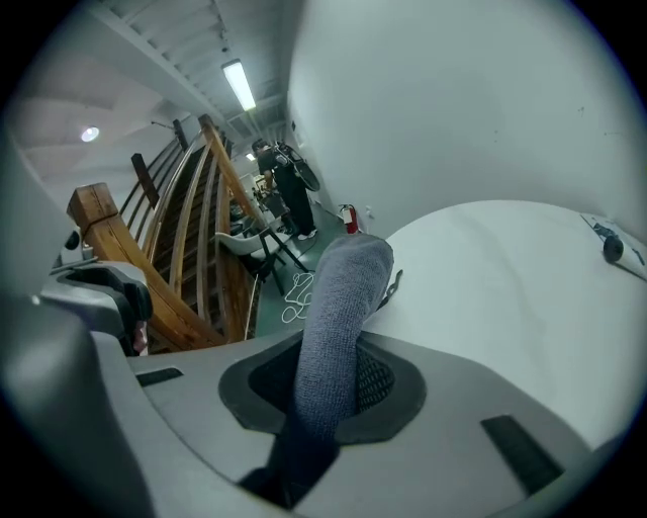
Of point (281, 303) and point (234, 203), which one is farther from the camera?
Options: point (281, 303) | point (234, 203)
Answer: point (234, 203)
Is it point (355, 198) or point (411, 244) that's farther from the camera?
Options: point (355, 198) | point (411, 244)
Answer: point (355, 198)
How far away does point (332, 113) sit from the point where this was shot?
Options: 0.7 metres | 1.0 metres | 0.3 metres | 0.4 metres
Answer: 1.0 metres
